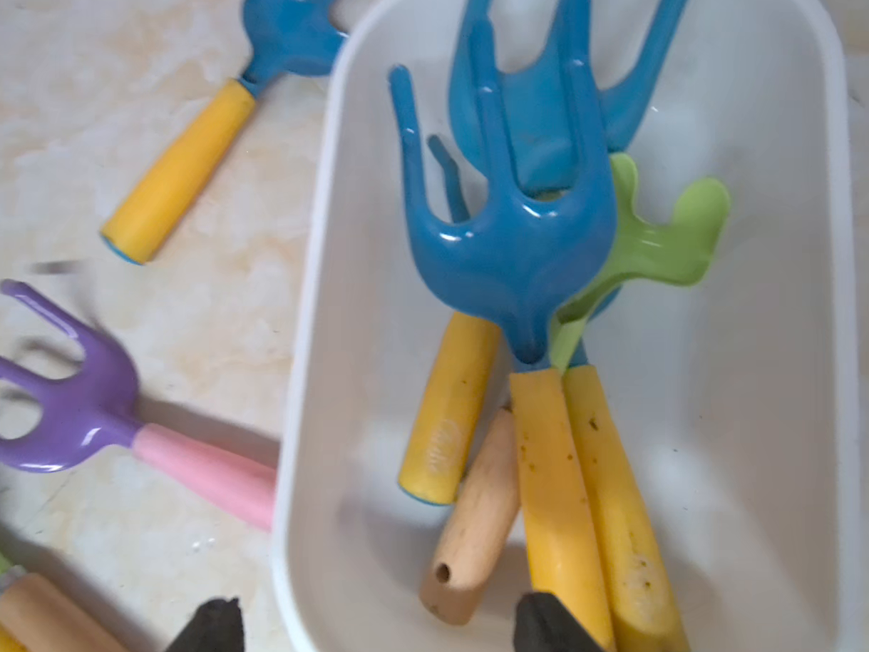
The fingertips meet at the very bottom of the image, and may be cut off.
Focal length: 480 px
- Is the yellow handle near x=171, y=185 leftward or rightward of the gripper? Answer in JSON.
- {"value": "left"}
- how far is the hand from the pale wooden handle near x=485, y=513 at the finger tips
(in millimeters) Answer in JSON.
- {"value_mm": 93}
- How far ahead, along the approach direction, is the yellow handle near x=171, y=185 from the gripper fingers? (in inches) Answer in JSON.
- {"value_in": 7.6}
